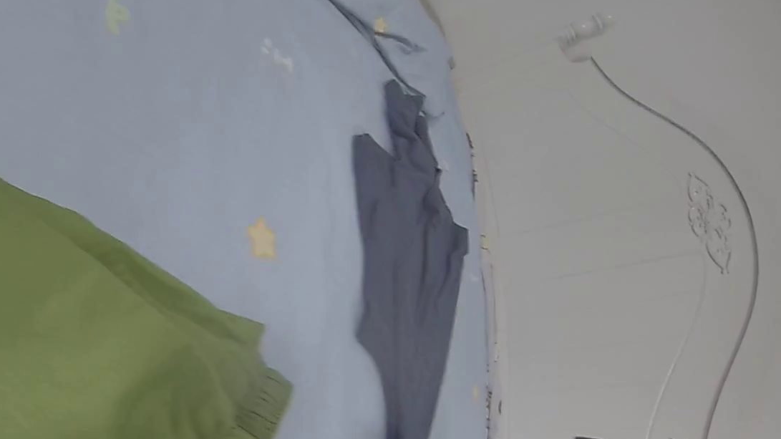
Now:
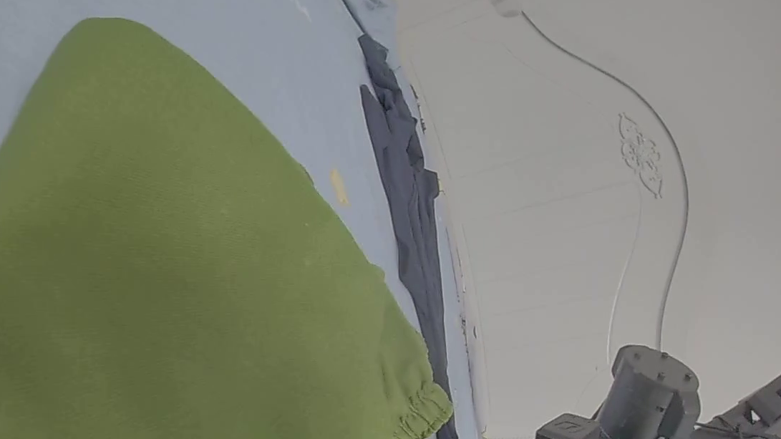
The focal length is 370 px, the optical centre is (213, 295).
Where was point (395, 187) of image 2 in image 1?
[378, 242]
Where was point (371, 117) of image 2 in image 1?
[363, 168]
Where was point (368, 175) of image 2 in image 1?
[332, 229]
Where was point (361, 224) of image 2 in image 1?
[292, 279]
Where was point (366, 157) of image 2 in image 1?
[338, 210]
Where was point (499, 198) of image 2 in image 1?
[548, 260]
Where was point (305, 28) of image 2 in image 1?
[278, 81]
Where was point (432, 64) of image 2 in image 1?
[494, 112]
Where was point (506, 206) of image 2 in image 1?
[554, 270]
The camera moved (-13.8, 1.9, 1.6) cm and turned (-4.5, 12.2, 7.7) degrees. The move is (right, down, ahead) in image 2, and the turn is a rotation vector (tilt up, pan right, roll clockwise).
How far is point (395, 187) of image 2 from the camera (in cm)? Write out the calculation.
Match in image 1: (378, 242)
Lens distortion: too large to triangulate
Depth ~ 42.9 cm
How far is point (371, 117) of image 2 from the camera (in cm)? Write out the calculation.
Match in image 1: (363, 168)
Lens distortion: too large to triangulate
Depth ~ 43.9 cm
